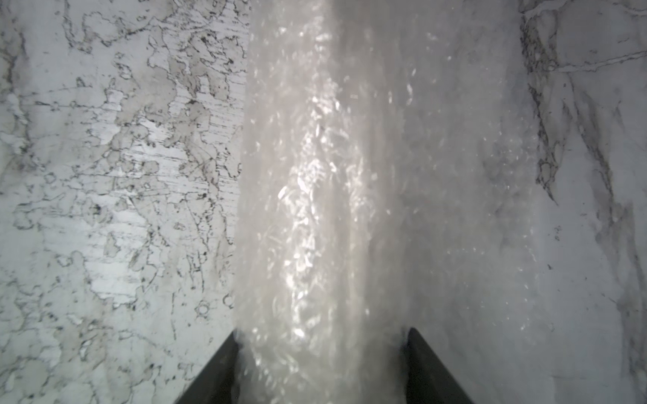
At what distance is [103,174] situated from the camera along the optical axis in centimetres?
12.6

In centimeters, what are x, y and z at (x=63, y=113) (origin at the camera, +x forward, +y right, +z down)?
(12.5, -12.8, -4.0)

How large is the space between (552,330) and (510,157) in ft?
0.370

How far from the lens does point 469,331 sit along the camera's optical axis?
15.7 cm

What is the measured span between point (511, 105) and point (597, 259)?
0.403 ft

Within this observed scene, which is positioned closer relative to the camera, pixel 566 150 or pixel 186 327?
pixel 186 327

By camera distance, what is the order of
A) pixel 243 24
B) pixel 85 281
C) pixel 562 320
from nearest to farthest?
pixel 85 281
pixel 243 24
pixel 562 320

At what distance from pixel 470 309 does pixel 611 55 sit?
23.5 centimetres

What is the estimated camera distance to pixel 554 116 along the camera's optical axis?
0.621 feet

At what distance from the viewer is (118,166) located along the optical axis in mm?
128

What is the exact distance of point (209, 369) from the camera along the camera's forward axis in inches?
2.57

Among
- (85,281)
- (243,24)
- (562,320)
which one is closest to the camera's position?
(85,281)

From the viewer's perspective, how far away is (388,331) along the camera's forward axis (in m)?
0.078

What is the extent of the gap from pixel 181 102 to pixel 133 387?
13.4cm

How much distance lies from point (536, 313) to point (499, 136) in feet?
0.375

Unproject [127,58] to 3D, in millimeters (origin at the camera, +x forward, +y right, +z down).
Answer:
(134, -103, -71)

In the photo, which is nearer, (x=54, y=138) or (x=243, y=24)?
(x=54, y=138)

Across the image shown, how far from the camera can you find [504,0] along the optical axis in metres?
0.192

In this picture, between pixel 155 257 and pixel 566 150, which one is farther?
pixel 566 150

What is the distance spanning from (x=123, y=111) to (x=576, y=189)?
29.8cm

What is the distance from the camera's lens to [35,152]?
0.397ft

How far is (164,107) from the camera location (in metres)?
0.135

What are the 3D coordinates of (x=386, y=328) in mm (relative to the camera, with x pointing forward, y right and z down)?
(78, 19, 37)
